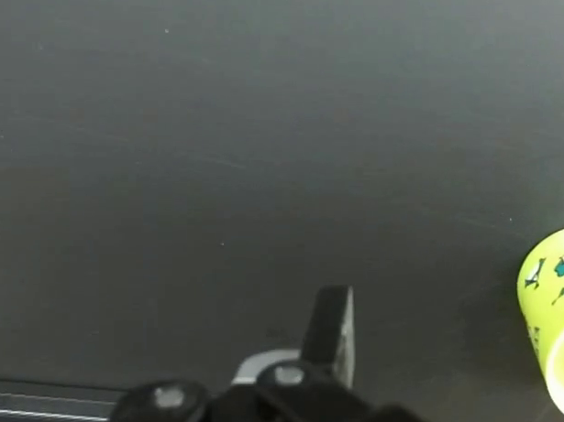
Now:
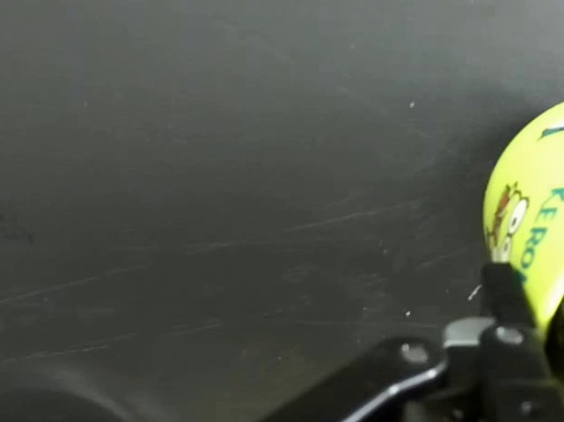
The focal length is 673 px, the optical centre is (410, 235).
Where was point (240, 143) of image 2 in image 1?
[411, 261]
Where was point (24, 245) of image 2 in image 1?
[292, 344]
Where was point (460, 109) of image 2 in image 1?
[541, 214]
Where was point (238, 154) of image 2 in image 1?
[411, 267]
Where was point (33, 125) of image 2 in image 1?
[289, 278]
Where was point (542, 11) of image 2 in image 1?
out of view
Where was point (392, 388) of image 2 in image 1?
on the gripper
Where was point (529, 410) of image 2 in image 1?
on the gripper
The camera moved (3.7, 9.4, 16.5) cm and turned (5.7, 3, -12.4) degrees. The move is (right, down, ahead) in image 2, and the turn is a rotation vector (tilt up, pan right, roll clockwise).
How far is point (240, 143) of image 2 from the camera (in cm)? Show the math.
Same point in image 1: (411, 261)
Lens distortion: small
With the camera's turn undone = (411, 261) rotated by (-5.7, -3, 12.4) degrees = (363, 324)
Disparity in y = 324 − 143 = 181 px
Pixels from centre = 324 − 235 = 89 px
Depth = (focal length × move down − pixels from centre × move ahead) / disparity = (673 × 9.4 − 89 × 16.5) / 181 = (6326.2 − 1468.5) / 181 = 4857.7 / 181 = 26.8 cm
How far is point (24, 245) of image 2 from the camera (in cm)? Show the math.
Same point in image 1: (292, 344)
Lens distortion: small
With the camera's turn undone = (292, 344) rotated by (-5.7, -3, 12.4) degrees = (224, 382)
Disparity in x = 224 − 24 = 200 px
Pixels from centre = 224 − 410 = -186 px
Depth = (focal length × move right − pixels from centre × move ahead) / disparity = (673 × 3.7 − (-186) × 16.5) / 200 = (2490.1 − (-3069)) / 200 = 5559.1 / 200 = 27.8 cm
